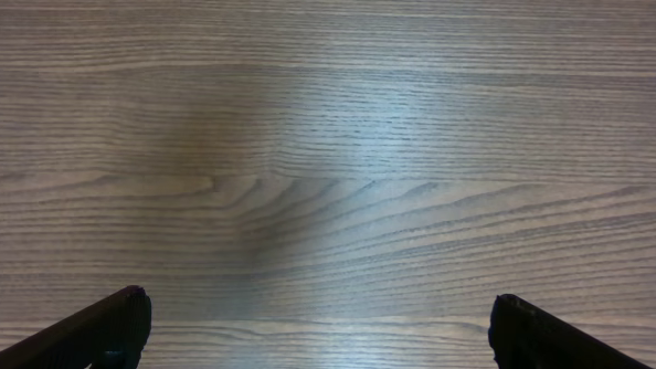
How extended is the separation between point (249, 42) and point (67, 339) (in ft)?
0.843

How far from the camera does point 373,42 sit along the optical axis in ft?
0.942

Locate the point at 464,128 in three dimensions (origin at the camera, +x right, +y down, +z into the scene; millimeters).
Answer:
(114, -47, 301)

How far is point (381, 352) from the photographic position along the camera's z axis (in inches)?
12.51

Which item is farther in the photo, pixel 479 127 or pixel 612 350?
pixel 479 127

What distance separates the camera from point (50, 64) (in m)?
0.270

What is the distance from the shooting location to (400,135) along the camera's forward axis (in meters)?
0.297

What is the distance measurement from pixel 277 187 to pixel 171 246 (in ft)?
0.329

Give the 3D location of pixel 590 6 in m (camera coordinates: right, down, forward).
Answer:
(0.218, -0.148, 0.297)

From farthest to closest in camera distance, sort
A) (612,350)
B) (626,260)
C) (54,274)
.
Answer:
(626,260)
(54,274)
(612,350)

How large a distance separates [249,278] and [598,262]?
310 millimetres

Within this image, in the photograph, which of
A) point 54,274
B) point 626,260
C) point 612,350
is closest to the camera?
point 612,350

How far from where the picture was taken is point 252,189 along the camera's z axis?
0.293 m

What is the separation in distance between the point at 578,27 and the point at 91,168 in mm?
416

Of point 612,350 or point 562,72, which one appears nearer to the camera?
point 612,350

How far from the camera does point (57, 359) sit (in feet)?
0.206

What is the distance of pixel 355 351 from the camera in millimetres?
316

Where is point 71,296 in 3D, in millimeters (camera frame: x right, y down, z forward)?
(-212, 93, 292)

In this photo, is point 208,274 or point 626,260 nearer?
point 208,274

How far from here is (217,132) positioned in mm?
286

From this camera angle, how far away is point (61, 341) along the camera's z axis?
2.51 inches

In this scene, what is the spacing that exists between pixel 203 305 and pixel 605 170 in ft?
1.201

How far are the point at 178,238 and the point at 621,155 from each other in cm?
38.6
